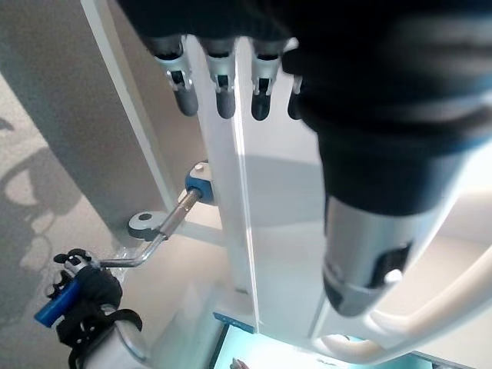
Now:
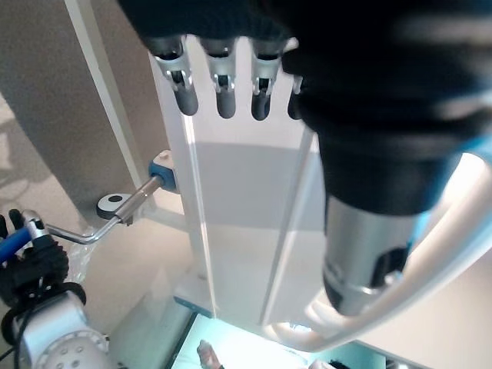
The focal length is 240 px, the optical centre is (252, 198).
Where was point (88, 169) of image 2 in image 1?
[118, 190]
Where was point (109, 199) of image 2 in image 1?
[139, 217]
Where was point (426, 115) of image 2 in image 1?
on the gripper
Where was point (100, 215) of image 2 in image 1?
[131, 234]
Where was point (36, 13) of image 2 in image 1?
[61, 41]
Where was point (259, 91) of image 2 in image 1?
on the gripper
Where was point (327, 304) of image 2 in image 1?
[387, 312]
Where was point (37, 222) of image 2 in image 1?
moved
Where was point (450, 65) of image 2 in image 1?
on the gripper
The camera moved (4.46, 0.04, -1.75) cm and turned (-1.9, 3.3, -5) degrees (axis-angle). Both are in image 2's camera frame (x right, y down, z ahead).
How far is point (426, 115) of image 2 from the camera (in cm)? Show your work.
Match in image 1: it moves with the camera, so can't triangulate
Estimated depth: about 4.9 cm
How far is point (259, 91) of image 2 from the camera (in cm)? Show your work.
Match in image 1: it moves with the camera, so can't triangulate
Estimated depth: about 16.2 cm
